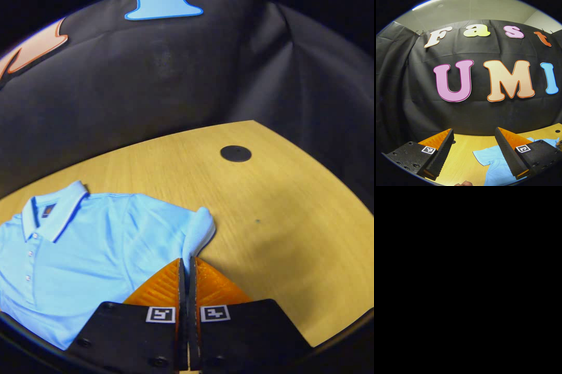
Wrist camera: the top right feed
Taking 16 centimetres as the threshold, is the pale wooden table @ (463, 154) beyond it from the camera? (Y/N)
Y
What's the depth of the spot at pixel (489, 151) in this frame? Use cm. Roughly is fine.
Maybe 35 centimetres.
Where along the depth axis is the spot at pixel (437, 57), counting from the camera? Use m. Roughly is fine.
The camera is 0.63 metres from the spot at pixel (437, 57).
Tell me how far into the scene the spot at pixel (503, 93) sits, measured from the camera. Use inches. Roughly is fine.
19 inches from the camera.
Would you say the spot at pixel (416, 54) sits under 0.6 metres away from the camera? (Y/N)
N
